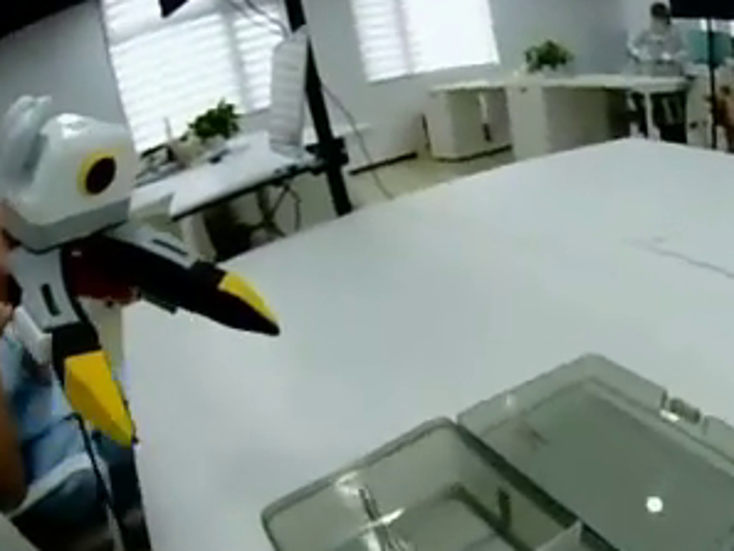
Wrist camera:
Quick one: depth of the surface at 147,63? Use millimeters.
4369mm from the camera.
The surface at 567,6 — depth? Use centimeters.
I'd say 550.4cm.
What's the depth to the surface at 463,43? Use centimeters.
527.4cm from the camera.
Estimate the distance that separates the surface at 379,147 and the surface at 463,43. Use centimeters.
Straight line: 151.4cm.
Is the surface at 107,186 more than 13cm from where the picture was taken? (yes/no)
yes
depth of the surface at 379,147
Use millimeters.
Depth: 5253mm.
